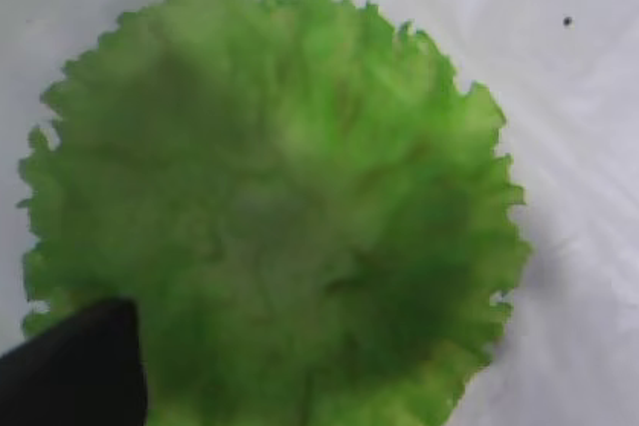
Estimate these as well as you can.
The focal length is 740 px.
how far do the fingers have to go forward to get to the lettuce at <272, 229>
4.9 centimetres from the fingertips.
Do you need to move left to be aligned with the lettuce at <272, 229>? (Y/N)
Y
